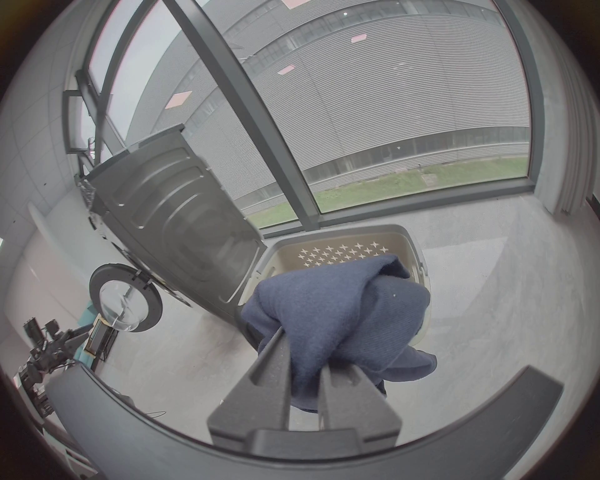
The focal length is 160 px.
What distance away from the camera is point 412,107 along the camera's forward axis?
0.50 metres

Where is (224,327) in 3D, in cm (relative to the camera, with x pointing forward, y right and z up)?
(78.4, -42.2, -49.1)

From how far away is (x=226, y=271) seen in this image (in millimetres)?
556

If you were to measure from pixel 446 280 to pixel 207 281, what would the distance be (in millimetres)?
845

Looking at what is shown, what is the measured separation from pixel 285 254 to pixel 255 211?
31.51 inches

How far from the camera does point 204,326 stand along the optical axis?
2.809ft

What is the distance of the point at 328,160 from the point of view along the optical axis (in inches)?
31.79

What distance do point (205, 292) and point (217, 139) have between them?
2.903 ft

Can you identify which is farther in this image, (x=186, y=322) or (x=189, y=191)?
(x=186, y=322)

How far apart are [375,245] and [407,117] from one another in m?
0.67

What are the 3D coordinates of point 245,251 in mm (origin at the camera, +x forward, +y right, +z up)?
(648, -224, -50)

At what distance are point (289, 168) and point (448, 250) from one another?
833mm

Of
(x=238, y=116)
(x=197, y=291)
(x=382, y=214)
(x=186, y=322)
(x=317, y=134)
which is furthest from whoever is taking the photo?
(x=186, y=322)

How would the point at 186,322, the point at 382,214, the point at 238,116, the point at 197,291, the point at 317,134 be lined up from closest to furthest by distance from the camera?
the point at 197,291, the point at 238,116, the point at 317,134, the point at 382,214, the point at 186,322

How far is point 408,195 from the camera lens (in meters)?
0.80

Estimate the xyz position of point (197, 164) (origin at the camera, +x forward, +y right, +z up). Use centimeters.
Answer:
(49.5, -37.1, 27.2)

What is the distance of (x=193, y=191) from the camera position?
0.48 m

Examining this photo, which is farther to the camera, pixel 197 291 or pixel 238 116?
pixel 238 116

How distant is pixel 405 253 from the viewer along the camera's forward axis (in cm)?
31.8

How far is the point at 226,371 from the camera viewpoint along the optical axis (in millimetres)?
581

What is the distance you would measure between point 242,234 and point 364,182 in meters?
0.69

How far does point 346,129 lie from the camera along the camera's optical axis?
670mm

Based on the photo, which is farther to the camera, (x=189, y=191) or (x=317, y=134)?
(x=317, y=134)
